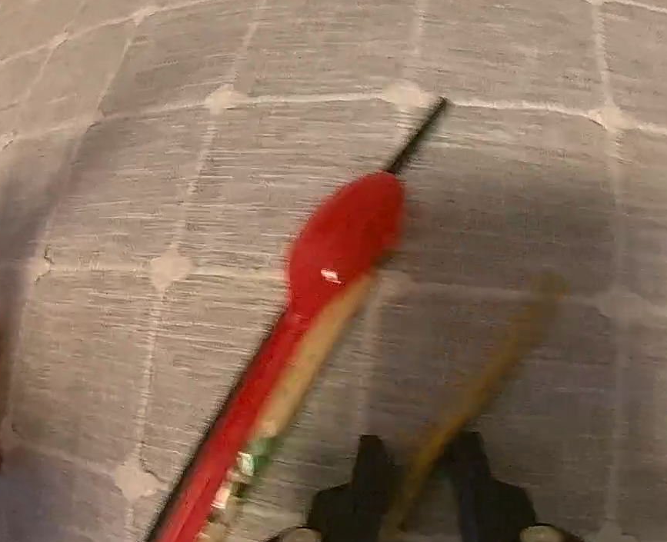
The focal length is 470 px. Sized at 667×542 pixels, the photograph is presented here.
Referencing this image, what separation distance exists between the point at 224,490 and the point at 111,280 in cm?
8.6

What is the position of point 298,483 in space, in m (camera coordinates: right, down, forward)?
(-0.011, 0.059, 0.123)

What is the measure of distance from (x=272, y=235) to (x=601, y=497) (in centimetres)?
12.5

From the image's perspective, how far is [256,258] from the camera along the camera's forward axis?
0.15 meters

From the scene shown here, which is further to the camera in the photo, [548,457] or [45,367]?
[45,367]

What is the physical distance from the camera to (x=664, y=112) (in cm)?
13.4

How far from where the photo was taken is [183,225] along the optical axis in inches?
6.30

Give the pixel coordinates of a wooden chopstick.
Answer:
(480, 388)

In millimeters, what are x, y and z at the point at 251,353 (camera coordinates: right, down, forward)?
(-25, 24, 139)

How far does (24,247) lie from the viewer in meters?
0.18

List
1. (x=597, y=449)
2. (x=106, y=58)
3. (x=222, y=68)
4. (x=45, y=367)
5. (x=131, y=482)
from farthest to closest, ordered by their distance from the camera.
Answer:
1. (x=106, y=58)
2. (x=222, y=68)
3. (x=45, y=367)
4. (x=131, y=482)
5. (x=597, y=449)

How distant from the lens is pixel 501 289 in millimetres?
128

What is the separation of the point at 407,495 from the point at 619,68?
0.546 feet

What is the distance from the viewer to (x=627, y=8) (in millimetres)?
152

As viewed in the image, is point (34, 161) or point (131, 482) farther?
point (34, 161)

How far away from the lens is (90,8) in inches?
9.17

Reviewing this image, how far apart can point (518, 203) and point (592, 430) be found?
71mm

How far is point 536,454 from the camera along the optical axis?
11.1 centimetres
